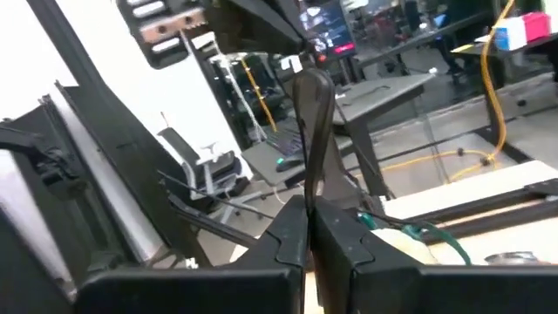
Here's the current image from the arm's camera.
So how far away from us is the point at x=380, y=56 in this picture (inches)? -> about 137.3 in
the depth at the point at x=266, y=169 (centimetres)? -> about 114.4 cm
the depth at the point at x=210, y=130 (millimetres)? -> about 3519 mm
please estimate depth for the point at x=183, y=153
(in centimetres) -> about 271.5 cm
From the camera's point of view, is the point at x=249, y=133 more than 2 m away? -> yes
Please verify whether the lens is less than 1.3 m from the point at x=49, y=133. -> no
